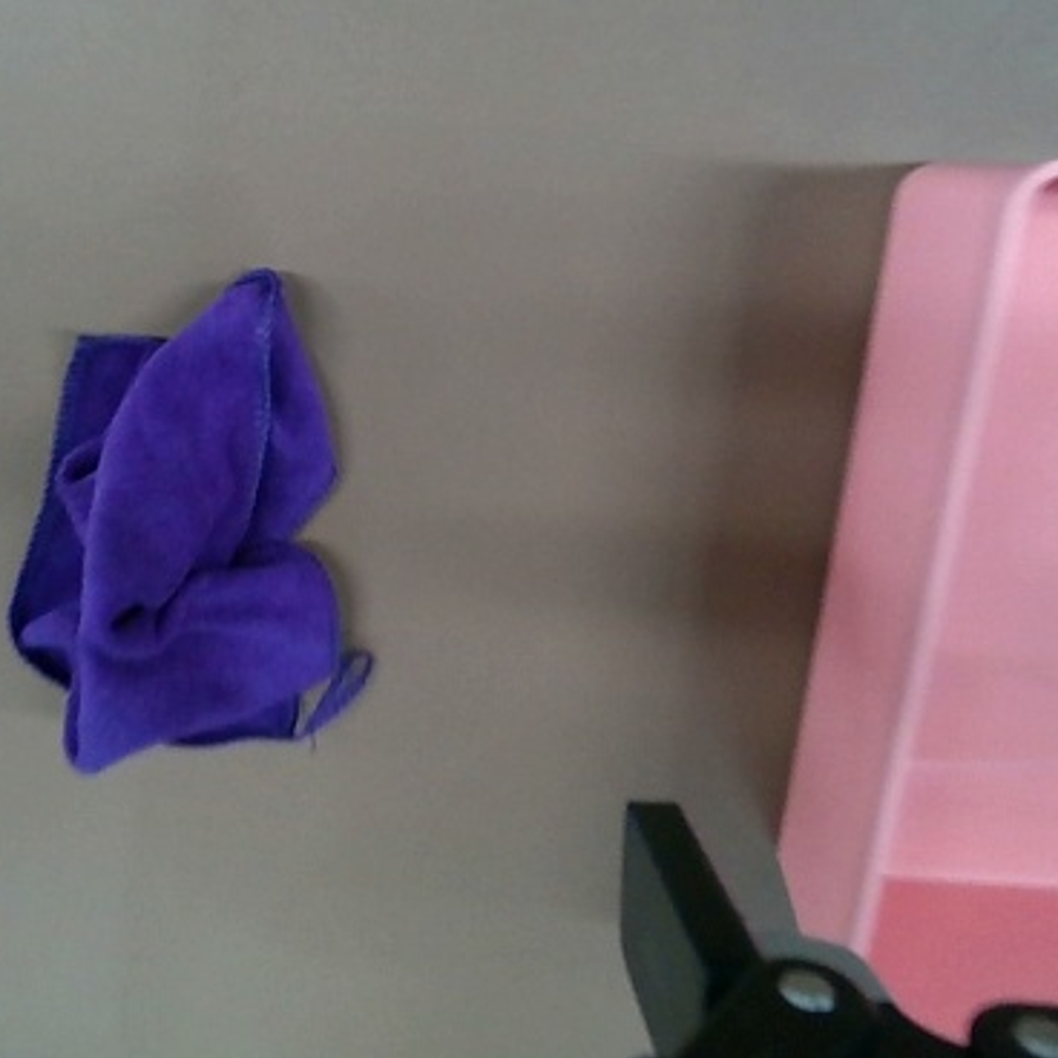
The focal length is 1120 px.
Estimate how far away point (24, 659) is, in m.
0.45
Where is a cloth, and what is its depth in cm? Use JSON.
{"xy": [173, 602], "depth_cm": 40.3}
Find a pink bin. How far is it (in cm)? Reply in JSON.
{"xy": [1042, 789], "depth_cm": 46.2}
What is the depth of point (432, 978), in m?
0.51
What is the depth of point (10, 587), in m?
0.46
